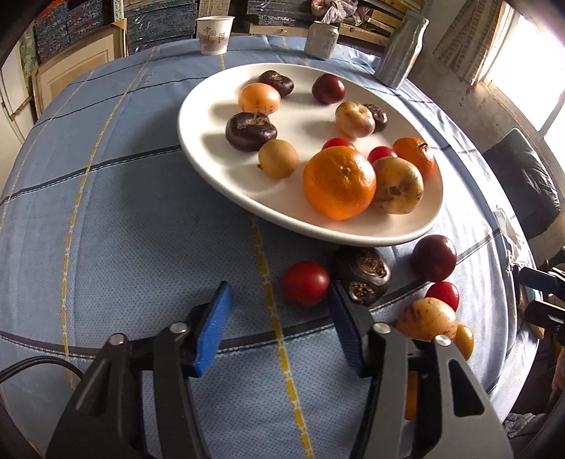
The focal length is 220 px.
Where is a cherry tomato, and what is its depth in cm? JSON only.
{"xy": [304, 281], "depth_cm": 11.1}
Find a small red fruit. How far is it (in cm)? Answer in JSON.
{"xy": [389, 150], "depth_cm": 16.0}
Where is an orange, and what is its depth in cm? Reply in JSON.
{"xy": [338, 177], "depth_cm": 11.6}
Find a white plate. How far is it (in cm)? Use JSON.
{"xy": [303, 121], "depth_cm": 20.1}
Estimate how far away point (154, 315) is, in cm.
10.9
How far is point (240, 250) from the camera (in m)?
0.14
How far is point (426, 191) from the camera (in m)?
0.17
